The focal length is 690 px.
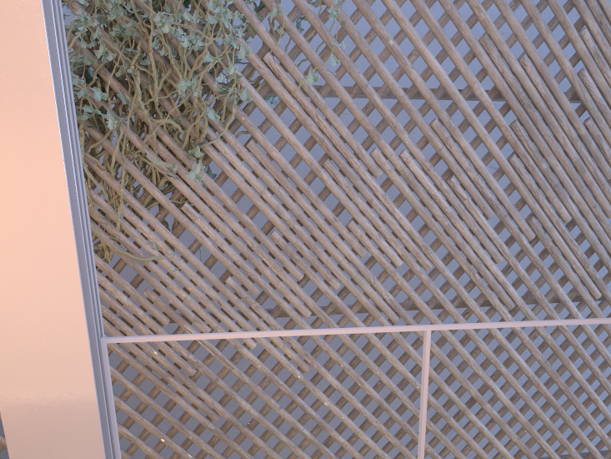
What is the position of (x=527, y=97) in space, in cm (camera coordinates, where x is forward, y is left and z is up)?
(301, -84, 46)

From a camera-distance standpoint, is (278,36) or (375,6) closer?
(278,36)

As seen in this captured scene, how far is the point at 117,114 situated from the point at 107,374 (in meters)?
1.65

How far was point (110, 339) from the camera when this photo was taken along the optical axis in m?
1.17

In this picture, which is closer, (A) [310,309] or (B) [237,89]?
(B) [237,89]

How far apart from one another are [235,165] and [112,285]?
24.2 inches

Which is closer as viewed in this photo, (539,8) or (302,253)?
(302,253)

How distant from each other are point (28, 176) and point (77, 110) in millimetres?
1605

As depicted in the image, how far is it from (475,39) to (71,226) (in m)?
2.20

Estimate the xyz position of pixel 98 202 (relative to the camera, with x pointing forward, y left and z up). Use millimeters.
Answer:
(2601, 717, 81)

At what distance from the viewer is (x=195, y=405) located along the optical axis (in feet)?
8.83

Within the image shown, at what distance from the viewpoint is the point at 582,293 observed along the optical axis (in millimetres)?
3115

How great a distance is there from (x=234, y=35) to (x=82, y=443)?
1.80 m

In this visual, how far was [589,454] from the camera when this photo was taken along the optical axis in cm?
325

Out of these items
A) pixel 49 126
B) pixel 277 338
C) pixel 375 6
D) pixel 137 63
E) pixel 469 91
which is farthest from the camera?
pixel 375 6

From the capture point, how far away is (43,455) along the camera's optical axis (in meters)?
1.06

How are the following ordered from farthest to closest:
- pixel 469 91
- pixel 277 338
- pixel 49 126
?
pixel 469 91, pixel 277 338, pixel 49 126

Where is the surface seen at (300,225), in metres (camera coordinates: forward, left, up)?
(2.79, 0.02, 0.01)

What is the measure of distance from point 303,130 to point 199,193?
1.53 meters

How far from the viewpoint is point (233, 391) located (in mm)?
2730

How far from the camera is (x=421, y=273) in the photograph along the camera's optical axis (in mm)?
2913

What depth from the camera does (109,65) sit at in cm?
266

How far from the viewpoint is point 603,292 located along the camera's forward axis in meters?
3.14
